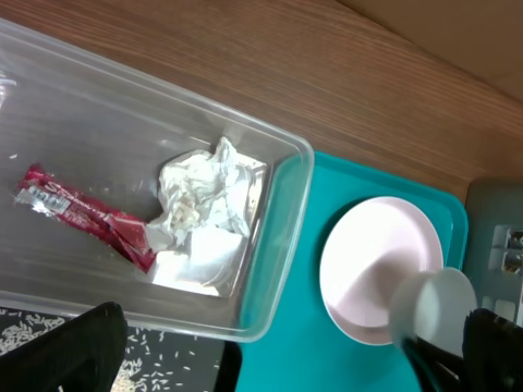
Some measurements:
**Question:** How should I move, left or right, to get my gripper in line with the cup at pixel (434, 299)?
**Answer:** right

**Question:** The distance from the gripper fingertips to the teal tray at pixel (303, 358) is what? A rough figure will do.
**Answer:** 15 inches

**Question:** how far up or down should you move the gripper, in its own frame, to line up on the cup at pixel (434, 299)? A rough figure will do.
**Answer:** 8 inches down

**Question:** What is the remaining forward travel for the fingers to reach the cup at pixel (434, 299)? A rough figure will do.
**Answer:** 9 inches

